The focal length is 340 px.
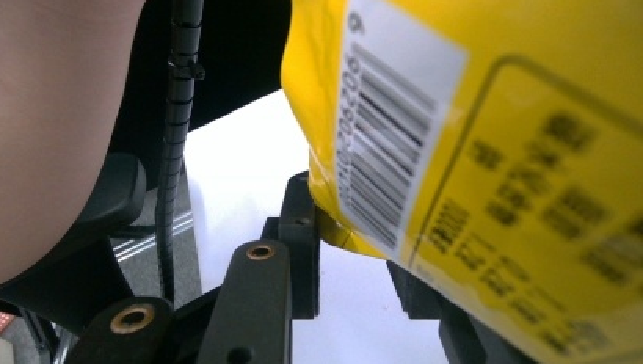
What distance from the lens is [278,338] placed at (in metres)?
0.053

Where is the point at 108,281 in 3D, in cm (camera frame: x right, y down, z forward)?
(-20.2, 9.5, 32.3)

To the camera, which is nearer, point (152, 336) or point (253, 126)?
point (152, 336)

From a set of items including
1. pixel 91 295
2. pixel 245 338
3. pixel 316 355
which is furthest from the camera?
pixel 91 295

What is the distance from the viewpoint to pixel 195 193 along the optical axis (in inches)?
12.95

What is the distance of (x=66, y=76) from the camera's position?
134 mm

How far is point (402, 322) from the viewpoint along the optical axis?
0.648 feet

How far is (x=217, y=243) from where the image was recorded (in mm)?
279

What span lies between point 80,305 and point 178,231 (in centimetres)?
95.5

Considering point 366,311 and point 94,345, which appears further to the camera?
point 366,311

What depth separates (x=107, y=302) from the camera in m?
0.334

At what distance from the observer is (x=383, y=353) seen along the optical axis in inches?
7.46

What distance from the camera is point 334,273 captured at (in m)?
0.231

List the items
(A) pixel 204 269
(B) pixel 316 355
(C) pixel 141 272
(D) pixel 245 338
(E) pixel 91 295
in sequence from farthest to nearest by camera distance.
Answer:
(C) pixel 141 272
(E) pixel 91 295
(A) pixel 204 269
(B) pixel 316 355
(D) pixel 245 338

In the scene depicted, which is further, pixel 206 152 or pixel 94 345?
pixel 206 152

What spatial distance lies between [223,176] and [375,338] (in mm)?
210

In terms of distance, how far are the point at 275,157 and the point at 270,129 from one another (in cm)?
4.8

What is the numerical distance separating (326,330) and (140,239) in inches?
47.97

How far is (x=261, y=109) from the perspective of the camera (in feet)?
1.296

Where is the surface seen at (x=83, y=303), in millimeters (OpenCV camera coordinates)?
(-221, 113, 317)

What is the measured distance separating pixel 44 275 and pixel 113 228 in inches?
3.04

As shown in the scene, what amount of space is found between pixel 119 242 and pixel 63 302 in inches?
42.97

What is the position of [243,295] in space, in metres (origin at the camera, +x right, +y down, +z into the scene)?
(-0.014, 0.020, 0.061)
